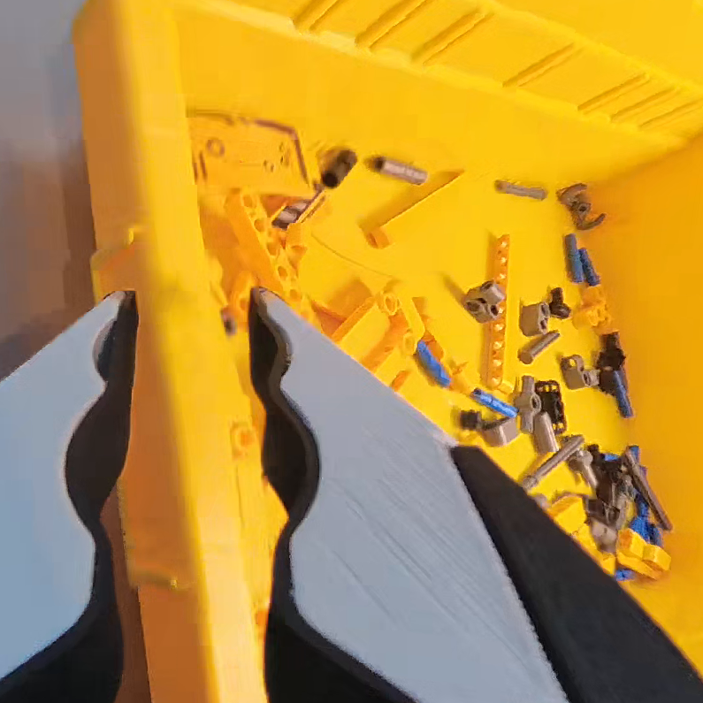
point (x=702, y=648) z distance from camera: 26.5cm.
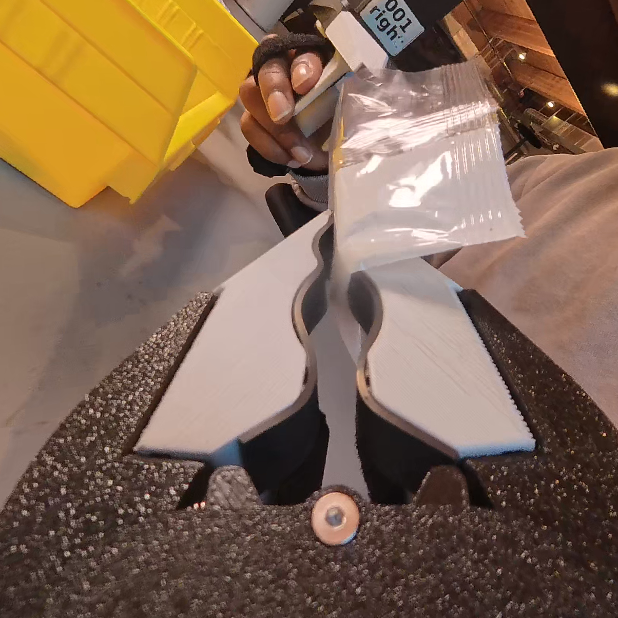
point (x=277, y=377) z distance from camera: 7.9cm.
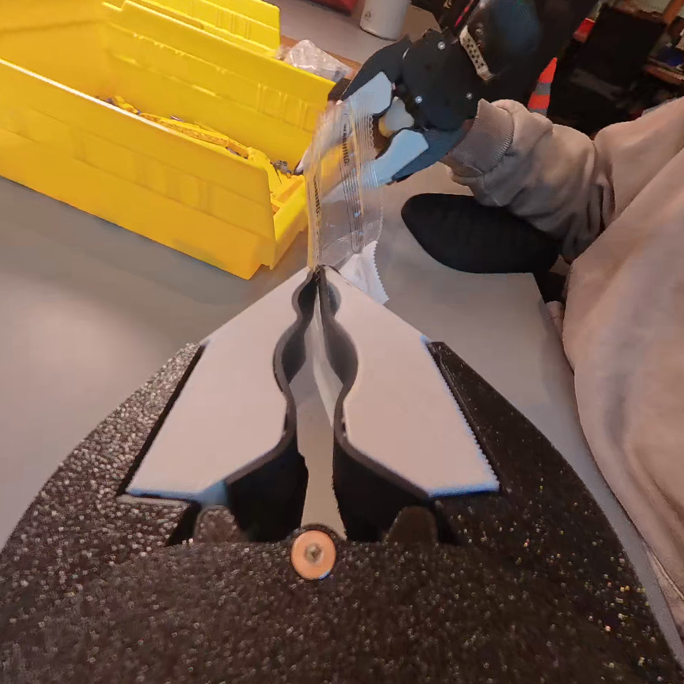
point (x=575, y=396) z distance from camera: 32.6cm.
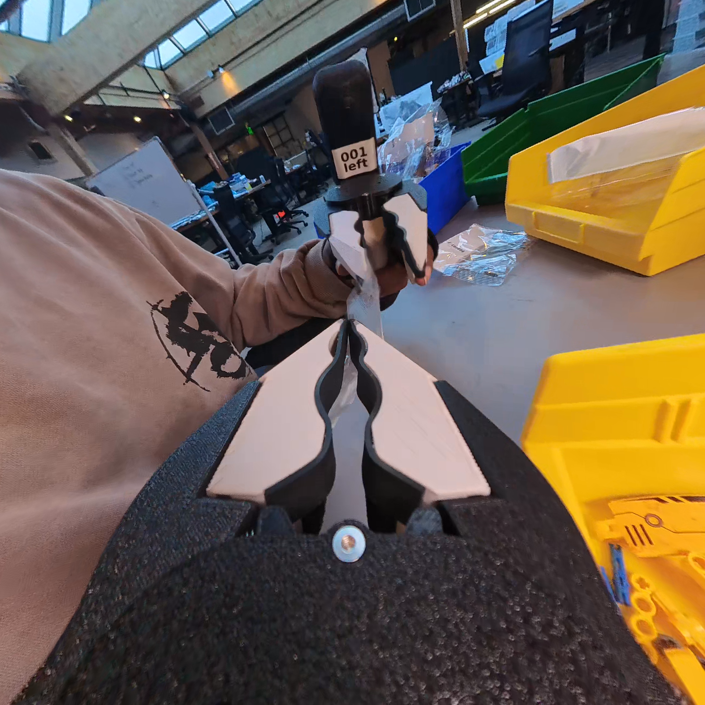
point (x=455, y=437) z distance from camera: 7.6cm.
